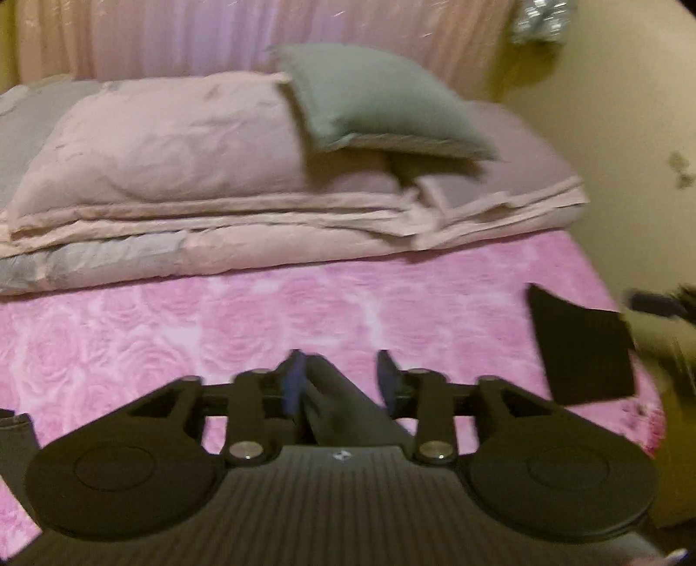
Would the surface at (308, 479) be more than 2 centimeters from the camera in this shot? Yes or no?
Yes.
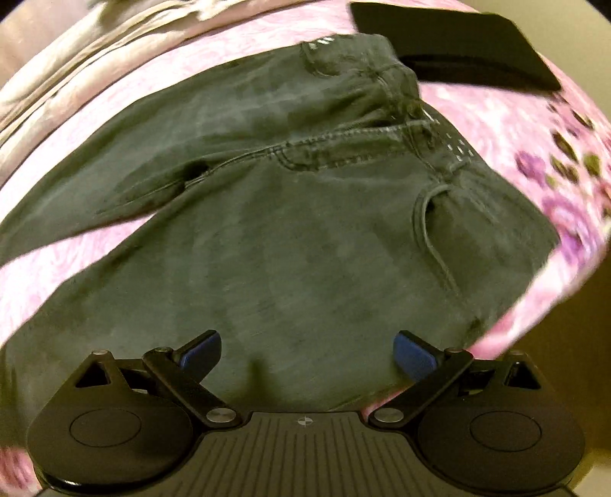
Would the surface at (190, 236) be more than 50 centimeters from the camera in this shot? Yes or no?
No.
